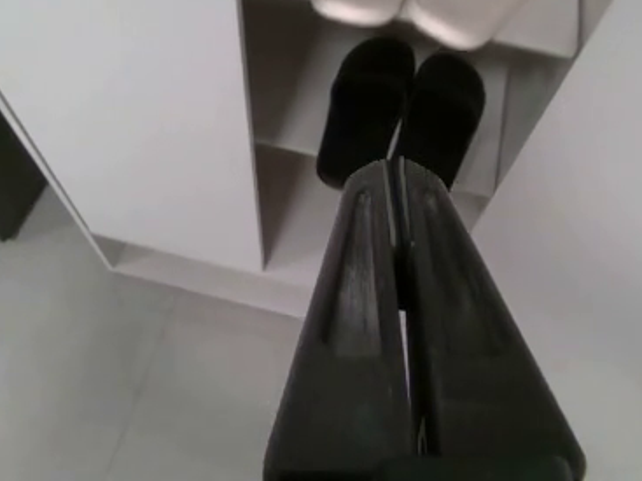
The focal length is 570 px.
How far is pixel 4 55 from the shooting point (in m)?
0.534

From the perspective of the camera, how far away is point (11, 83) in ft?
1.857

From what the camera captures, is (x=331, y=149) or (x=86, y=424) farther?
(x=86, y=424)

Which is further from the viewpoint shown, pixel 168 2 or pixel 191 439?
pixel 191 439

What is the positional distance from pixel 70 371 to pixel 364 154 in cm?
67.2

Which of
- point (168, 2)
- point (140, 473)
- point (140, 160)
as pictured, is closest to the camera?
point (168, 2)

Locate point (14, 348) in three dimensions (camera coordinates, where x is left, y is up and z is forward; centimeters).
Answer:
(53.6, -18.9, 104.4)

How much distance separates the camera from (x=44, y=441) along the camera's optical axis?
979mm

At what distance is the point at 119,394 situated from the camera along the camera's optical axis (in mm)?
1008

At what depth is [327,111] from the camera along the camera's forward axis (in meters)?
0.730

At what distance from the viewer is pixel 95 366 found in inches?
40.51

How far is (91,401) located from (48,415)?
0.072 metres

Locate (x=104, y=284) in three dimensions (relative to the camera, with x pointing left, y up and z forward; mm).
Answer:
(401, -80, 1091)

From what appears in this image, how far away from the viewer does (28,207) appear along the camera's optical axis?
1.041 metres

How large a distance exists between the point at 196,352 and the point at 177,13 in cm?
71.0

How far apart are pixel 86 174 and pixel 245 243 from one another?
0.206 meters

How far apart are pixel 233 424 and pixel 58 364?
1.073 feet

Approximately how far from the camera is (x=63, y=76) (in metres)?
0.539

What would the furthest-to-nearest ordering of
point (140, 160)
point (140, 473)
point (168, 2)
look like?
point (140, 473), point (140, 160), point (168, 2)

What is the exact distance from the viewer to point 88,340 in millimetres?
1048

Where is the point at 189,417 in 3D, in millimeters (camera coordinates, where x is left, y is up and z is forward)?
(219, -295, 990)

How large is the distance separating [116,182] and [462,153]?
0.417 meters

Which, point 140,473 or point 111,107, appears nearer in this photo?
point 111,107
